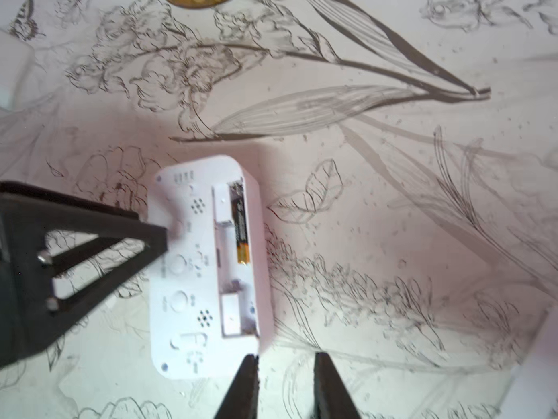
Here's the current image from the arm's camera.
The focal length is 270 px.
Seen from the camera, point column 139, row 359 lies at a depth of 23 cm.
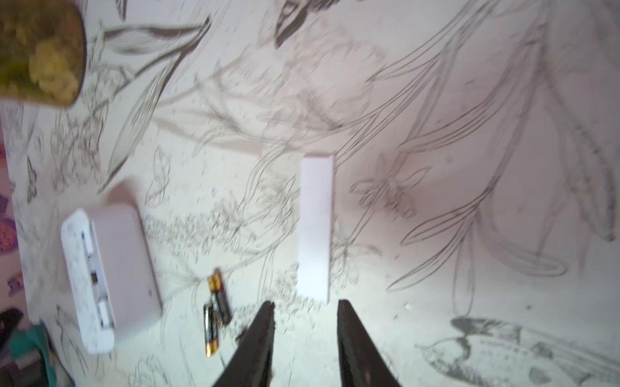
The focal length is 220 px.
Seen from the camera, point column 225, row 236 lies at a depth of 20 cm.
